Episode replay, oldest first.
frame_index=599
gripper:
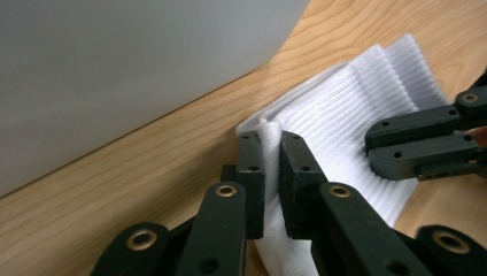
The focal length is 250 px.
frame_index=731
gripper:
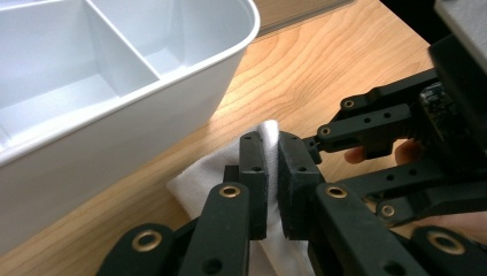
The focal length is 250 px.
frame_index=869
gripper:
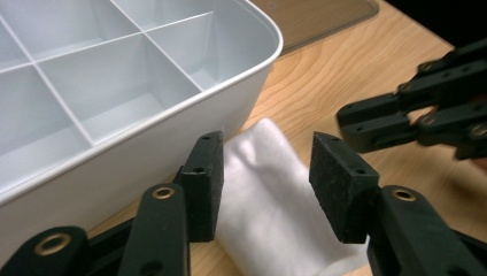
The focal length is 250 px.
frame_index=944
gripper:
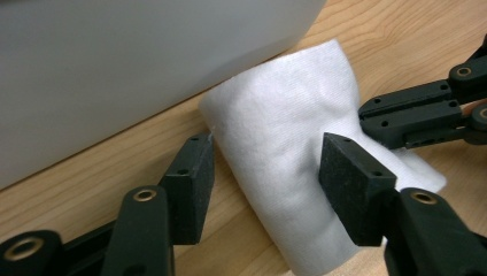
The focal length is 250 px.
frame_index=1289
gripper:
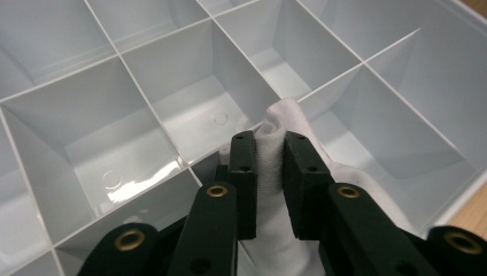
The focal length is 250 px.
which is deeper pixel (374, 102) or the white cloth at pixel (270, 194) Pixel (374, 102), I'd say.
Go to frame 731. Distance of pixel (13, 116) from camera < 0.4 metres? yep
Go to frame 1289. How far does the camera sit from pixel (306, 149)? Pixel (306, 149) sits about 0.092 metres away.
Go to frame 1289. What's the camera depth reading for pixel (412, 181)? Close to 0.241 metres.
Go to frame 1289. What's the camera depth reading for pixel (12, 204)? That's 0.215 metres.
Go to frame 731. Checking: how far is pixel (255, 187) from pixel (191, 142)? Just about 0.156 metres.
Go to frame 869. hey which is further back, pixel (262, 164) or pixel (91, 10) It's pixel (91, 10).
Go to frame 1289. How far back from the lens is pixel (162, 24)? It's about 0.306 metres away.
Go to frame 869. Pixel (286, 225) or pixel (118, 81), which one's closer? Closer: pixel (286, 225)
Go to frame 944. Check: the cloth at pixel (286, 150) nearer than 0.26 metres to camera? yep
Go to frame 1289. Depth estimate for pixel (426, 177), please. It's 0.227 metres away.
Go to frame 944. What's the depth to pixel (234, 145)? It's 0.125 metres away.
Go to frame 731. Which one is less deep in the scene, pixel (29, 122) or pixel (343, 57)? Pixel (29, 122) is nearer the lens.
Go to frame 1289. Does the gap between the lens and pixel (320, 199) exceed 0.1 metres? nope
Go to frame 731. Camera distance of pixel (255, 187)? Roughly 0.081 metres from the viewpoint.
